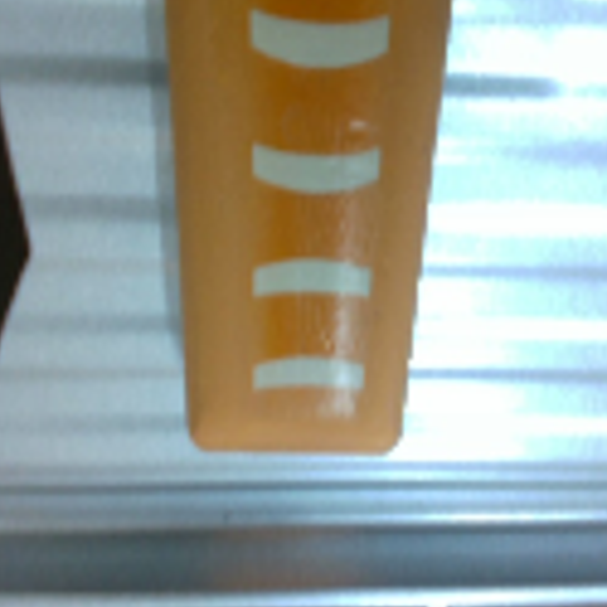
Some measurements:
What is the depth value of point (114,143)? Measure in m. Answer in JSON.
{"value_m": 0.161}
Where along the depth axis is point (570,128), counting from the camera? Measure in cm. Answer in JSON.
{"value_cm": 16.1}
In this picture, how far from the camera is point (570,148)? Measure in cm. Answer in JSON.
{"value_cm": 16.2}
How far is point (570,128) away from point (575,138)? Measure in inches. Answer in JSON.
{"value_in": 0.1}
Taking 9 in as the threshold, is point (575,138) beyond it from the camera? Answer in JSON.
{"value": false}
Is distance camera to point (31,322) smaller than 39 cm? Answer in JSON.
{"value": true}
